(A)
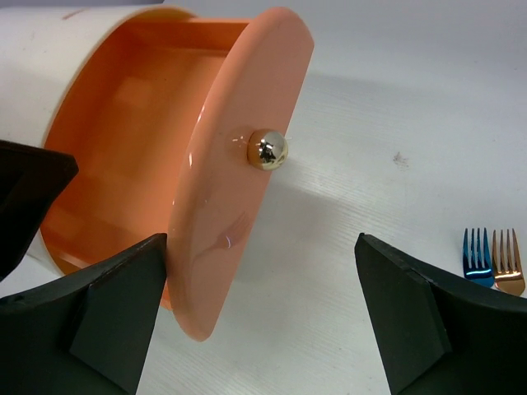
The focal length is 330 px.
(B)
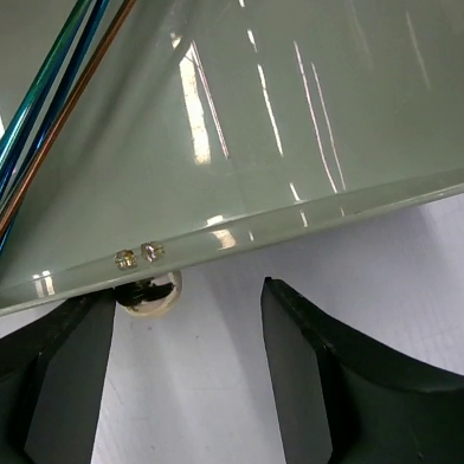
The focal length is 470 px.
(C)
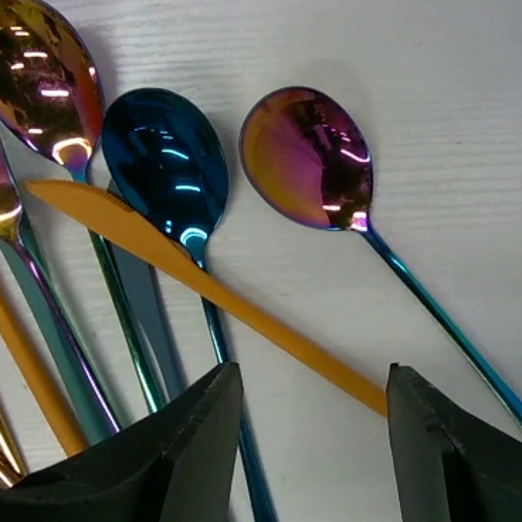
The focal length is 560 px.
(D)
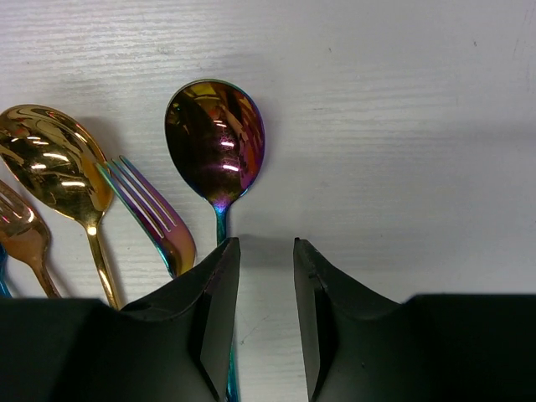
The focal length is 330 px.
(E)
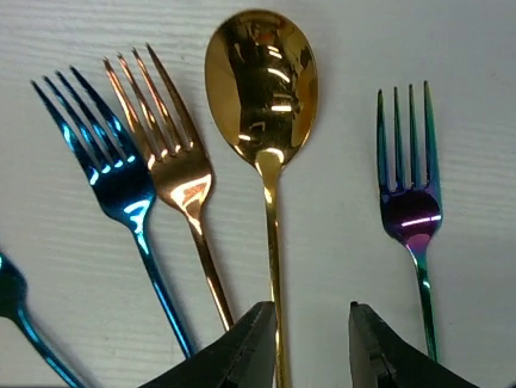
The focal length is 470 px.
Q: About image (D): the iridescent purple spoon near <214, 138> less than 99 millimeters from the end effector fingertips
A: yes
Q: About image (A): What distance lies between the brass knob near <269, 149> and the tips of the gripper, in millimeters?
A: 44
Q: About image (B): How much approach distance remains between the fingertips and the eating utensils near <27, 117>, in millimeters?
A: 56
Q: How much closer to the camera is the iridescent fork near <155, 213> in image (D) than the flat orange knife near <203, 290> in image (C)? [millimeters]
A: 59
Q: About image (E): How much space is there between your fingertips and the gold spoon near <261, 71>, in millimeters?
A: 82
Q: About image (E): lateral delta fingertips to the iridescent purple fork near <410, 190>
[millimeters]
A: 37 to the right
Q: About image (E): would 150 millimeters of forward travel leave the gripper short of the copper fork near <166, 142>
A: no
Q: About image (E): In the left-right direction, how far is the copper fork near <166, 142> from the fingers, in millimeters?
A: 55 to the left
